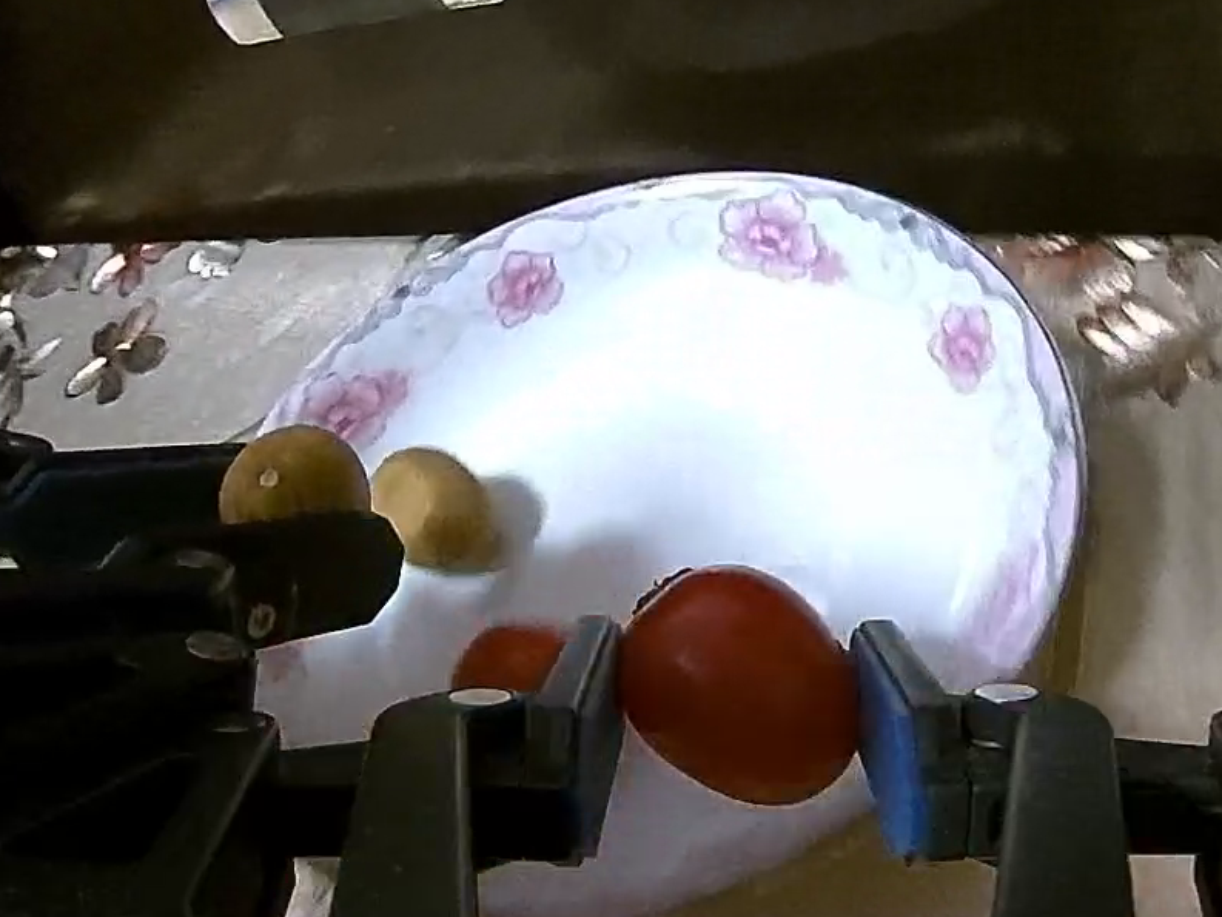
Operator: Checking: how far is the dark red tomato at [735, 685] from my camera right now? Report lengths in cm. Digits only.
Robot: 13.1
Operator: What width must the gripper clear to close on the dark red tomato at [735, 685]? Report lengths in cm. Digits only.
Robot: 3.3
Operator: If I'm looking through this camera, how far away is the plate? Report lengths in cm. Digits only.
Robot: 25.2
